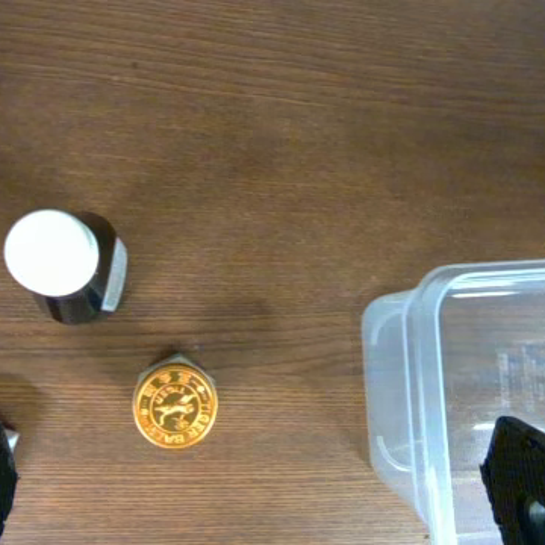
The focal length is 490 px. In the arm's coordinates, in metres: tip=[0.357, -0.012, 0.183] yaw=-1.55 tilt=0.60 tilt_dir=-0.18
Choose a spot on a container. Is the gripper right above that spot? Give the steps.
Container: at (536, 341)
Spot straight below the gripper: (209, 381)
Error right in the image: about 0.216 m
Error up in the image: about 0.022 m
Image right, in the arm's axes = (cos(yaw), sin(yaw)) = (cos(-1.55), sin(-1.55)) = (0.021, -1.000)
Image up, in the arm's axes = (-sin(yaw), cos(yaw)) = (1.000, 0.021)
Move = error right * image right + error up * image up = 0.216 * (0.021, -1.000) + 0.022 * (1.000, 0.021) = (0.027, -0.216) m
Target = tip + move = (0.357, -0.012) + (0.027, -0.216) = (0.384, -0.228) m
Length of the move = sqrt(0.027^2 + (-0.216)^2) = 0.218 m
Lined up (within 0.02 m)? 0.218 >= 0.02, so no
